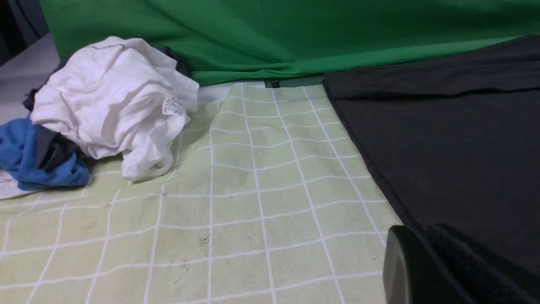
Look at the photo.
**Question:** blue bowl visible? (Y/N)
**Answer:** N

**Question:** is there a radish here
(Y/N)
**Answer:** N

